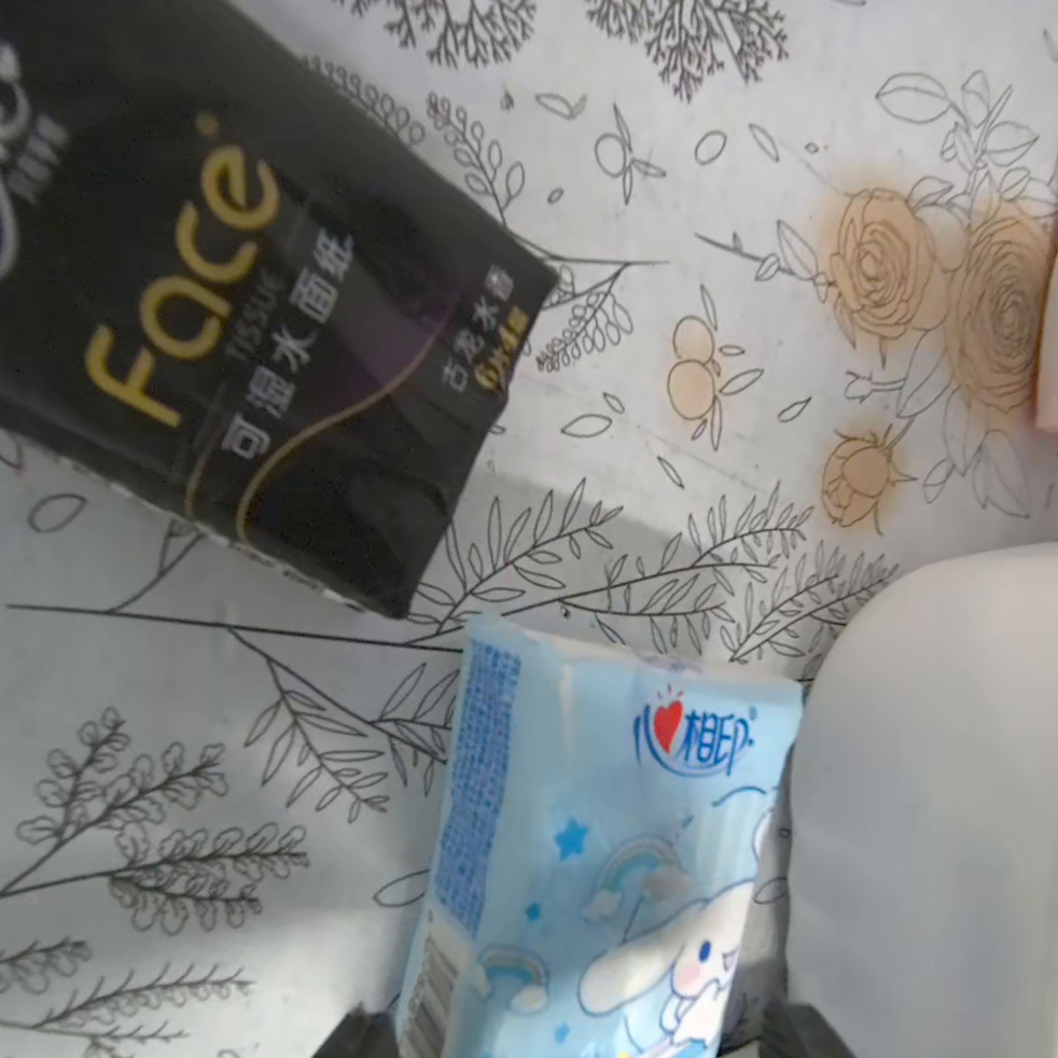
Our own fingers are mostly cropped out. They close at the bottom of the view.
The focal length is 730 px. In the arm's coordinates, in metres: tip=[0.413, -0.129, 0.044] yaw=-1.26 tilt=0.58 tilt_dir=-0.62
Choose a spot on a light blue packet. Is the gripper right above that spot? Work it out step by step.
Light blue packet: at (607, 893)
Spot straight below the gripper: (555, 1023)
Error right in the picture ≈ 0.007 m
Error up in the picture ≈ 0.016 m
Picture right, in the arm's axes = (cos(yaw), sin(yaw)) = (cos(-1.26), sin(-1.26)) = (0.306, -0.952)
Picture up, in the arm's axes = (-sin(yaw), cos(yaw)) = (0.952, 0.306)
Move = error right × picture right + error up × picture up = 0.007 × (0.306, -0.952) + 0.016 × (0.952, 0.306) = (0.017, -0.002) m
Target = tip + move = (0.413, -0.129) + (0.017, -0.002) = (0.430, -0.131) m
Distance to move = √(0.017² + (-0.002)²) = 0.017 m
Lined up (within 0.02 m)? 0.017 < 0.02, so yes
